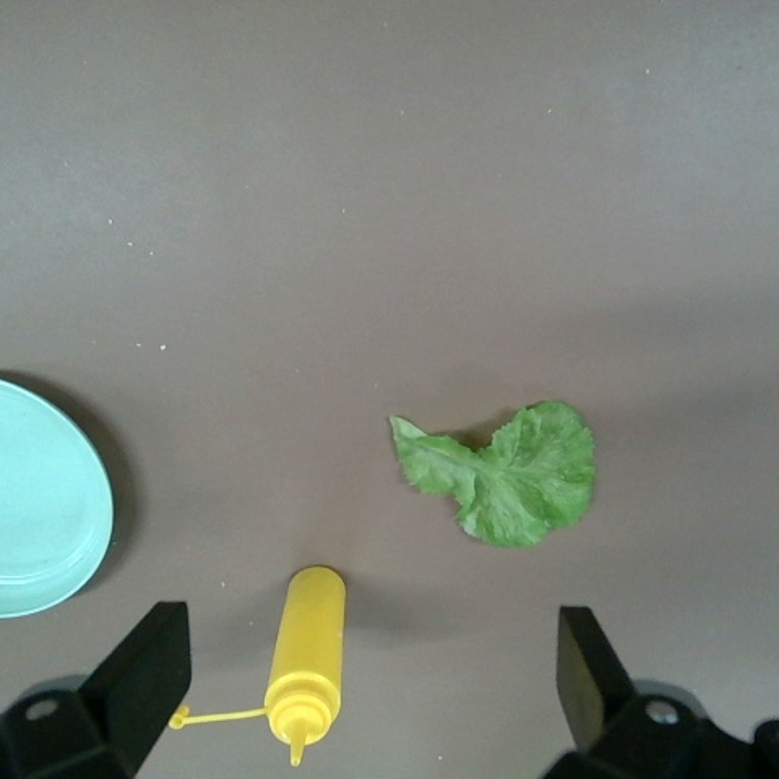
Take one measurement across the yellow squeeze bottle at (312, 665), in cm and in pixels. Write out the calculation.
Actual size ≈ 4.5 cm
Endpoints: (273, 664), (341, 667)
Size in the image = sqrt((341 - 273)^2 + (667 - 664)^2) = 68 px
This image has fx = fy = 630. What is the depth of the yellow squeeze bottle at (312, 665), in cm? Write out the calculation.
Depth = focal length * actual size / size in the image = 630 * 4.5 / 68 = 41.7 cm
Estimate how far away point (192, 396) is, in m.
0.480
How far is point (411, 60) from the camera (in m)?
0.427
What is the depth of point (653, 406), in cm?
49.8
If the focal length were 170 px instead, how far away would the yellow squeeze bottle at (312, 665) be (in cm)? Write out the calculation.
Depth = focal length * actual size / size in the image = 170 * 4.5 / 68 = 11.2 cm
